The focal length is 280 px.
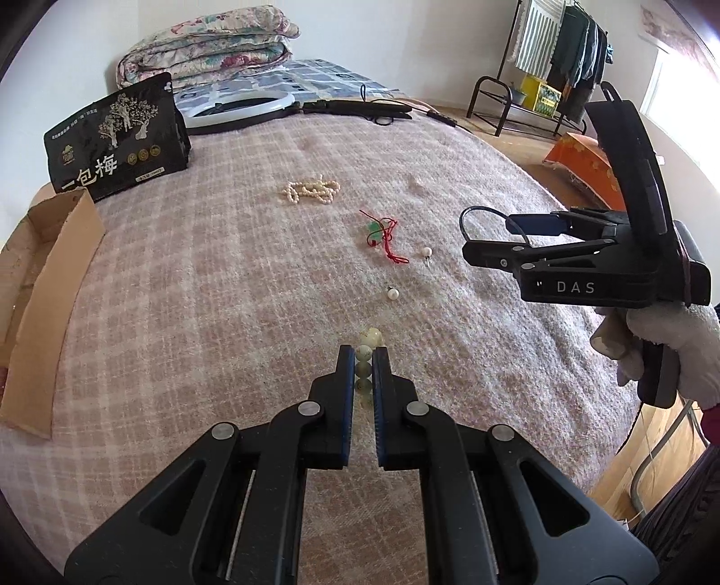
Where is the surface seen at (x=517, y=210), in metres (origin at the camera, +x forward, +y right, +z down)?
(0.325, 0.213, -0.099)

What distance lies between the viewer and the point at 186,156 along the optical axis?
31.6 cm

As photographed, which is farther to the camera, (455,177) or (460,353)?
(455,177)

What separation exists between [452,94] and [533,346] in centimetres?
221.9

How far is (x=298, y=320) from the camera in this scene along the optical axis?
0.627 feet

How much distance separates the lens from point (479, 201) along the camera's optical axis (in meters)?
0.315

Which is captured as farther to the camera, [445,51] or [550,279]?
[445,51]

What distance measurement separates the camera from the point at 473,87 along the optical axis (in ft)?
5.553

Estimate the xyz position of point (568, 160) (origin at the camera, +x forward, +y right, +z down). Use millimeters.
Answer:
(1168, 1213, -719)

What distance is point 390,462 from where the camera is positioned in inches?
2.42

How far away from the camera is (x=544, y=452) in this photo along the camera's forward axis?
0.469ft

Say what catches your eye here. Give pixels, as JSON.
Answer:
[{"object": "black snack bag", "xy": [114, 139]}, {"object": "open cardboard box", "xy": [49, 288]}, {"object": "pale bead bracelet", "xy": [365, 360]}]

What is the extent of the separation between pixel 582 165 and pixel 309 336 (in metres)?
1.727

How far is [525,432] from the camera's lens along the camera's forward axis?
15.3 centimetres

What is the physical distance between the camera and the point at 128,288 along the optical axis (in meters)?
0.184

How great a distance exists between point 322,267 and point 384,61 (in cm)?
181.5

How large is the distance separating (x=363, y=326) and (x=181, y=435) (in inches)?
5.86

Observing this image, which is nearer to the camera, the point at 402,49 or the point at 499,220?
the point at 499,220
